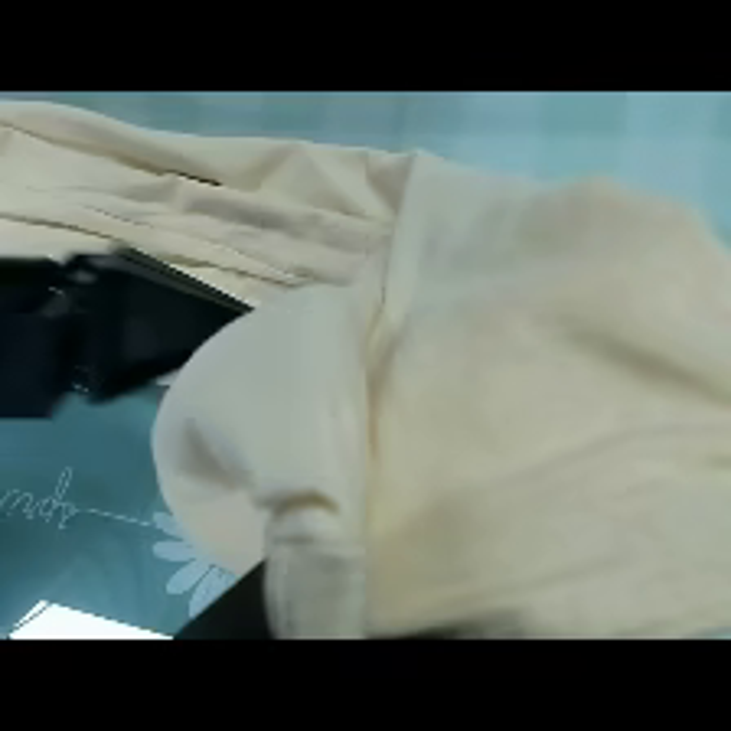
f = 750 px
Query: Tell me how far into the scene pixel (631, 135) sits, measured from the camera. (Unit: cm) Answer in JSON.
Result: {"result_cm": 36.5}
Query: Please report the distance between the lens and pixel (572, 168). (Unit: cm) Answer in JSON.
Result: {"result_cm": 37.6}
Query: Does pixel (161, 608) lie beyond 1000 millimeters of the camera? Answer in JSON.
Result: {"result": false}
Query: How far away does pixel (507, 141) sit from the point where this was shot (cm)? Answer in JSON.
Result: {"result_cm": 38.6}
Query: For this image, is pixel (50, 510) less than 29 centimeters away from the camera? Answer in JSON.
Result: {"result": false}
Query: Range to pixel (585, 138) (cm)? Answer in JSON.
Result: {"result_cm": 37.3}
